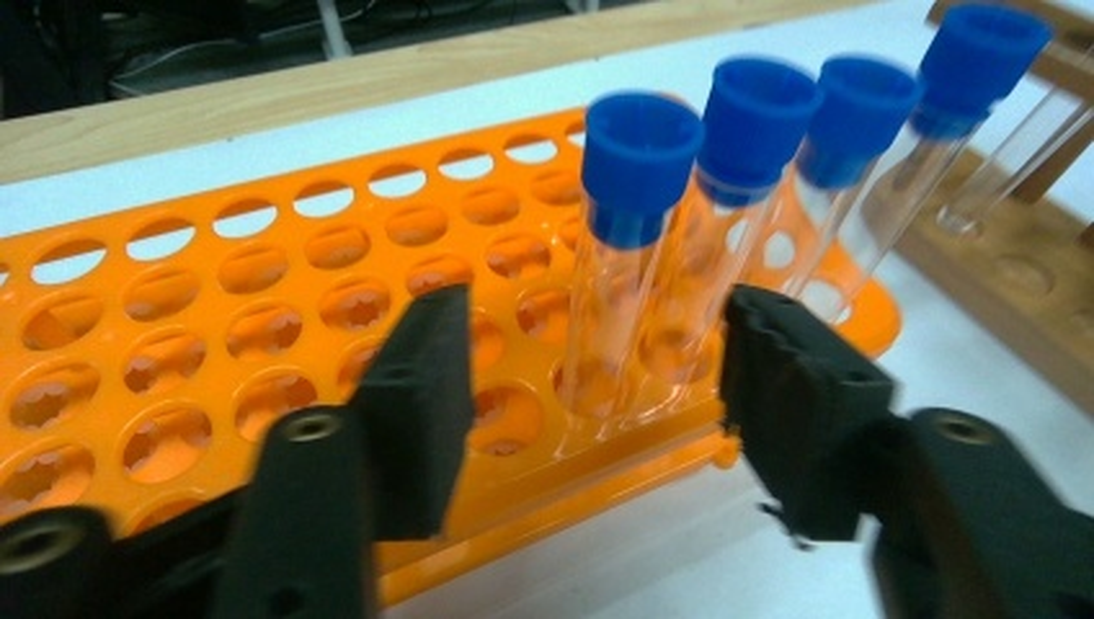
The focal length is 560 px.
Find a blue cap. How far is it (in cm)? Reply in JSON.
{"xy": [643, 130], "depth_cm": 7.8}
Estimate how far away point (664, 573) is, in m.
0.149
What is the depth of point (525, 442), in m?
0.125
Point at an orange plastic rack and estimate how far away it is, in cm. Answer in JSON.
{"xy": [202, 308], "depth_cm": 14.1}
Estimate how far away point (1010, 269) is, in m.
0.205
